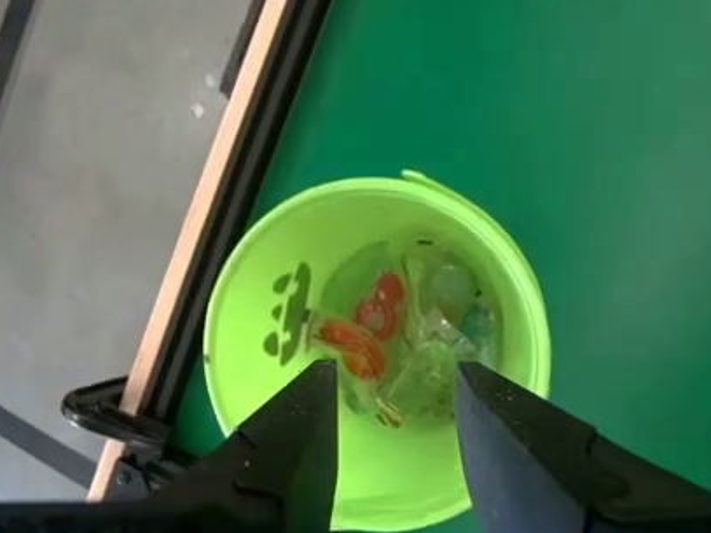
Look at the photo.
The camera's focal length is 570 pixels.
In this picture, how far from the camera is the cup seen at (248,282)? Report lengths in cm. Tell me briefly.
Estimated at 26.7 cm.
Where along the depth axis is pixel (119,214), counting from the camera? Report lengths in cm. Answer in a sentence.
The camera is 132.3 cm from pixel (119,214).
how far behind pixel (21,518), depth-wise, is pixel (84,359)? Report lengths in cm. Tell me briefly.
Roughly 131.2 cm farther from the camera.
